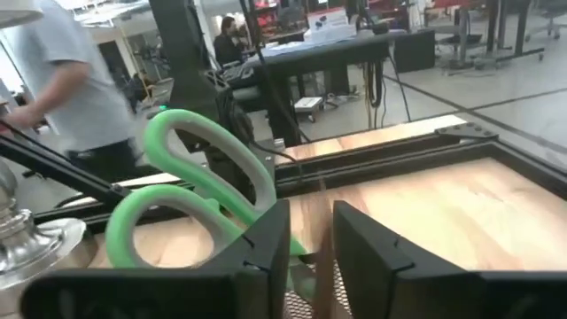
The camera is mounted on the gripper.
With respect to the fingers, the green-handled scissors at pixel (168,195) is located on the left.
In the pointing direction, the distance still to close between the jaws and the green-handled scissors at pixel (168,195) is 0.7 cm.
